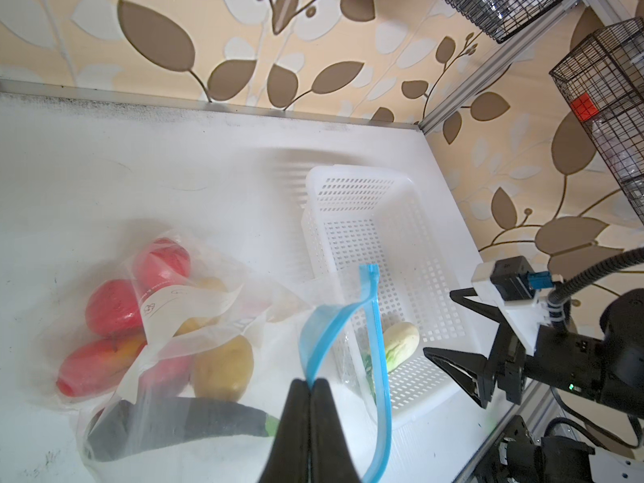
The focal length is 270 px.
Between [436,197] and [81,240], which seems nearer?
[81,240]

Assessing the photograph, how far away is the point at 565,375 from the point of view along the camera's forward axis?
27.3cm

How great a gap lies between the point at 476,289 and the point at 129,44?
534 millimetres

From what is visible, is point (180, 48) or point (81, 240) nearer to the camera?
point (81, 240)

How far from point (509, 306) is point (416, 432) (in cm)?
31.0

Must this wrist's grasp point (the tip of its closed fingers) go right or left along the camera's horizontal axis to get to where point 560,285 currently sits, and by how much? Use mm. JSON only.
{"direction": "right", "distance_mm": 223}

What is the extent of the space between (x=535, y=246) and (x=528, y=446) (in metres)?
0.44

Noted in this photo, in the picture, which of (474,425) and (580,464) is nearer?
(580,464)

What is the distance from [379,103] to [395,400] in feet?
2.09

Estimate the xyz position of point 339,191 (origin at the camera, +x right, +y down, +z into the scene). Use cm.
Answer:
(2.8, -7.9, 45.7)

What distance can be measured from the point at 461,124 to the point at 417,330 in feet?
2.09

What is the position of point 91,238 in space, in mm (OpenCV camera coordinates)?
(-285, -4, 319)

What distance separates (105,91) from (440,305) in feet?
2.13

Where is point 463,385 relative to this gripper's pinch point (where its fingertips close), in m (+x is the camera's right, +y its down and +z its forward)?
(0.171, 0.107, 0.230)

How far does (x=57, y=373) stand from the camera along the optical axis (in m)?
0.27

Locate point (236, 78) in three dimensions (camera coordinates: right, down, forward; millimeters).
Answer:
(-155, -276, 479)

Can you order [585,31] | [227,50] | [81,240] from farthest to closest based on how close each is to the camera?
[585,31] → [227,50] → [81,240]

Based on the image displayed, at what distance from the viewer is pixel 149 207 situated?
1.199 feet

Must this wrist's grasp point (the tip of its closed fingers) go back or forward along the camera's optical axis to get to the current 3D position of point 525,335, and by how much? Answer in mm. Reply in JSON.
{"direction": "forward", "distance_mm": 189}

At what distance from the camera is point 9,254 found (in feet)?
0.91

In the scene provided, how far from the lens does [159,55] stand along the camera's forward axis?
1.285 ft

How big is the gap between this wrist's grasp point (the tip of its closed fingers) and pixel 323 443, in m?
0.03

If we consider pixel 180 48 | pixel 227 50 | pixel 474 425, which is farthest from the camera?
pixel 474 425

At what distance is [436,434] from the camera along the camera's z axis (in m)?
0.49

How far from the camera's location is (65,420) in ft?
0.84

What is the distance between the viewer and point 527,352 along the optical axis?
0.29m

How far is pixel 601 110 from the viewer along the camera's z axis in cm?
50.8
